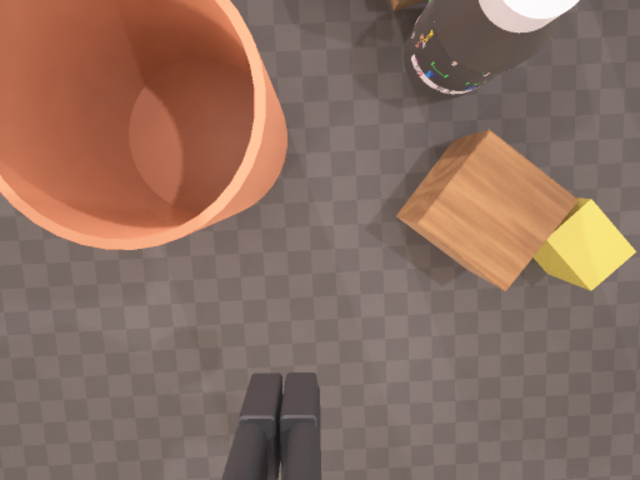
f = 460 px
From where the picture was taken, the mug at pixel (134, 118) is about 23 cm away.
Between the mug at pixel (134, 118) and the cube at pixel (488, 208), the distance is 17 cm.
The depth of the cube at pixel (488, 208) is 19 cm.
